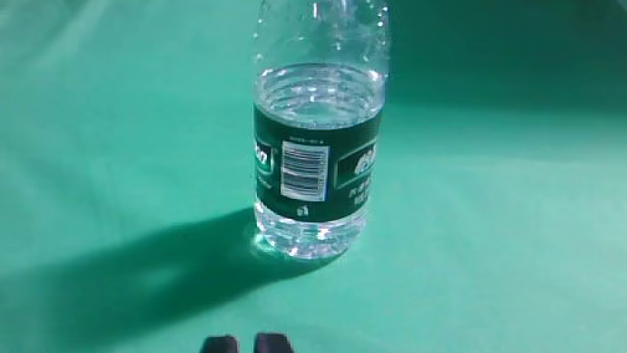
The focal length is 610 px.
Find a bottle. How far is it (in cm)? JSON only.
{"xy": [320, 36], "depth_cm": 24.6}
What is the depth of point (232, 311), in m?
0.30
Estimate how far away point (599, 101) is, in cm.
43.3
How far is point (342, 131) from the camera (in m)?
0.26
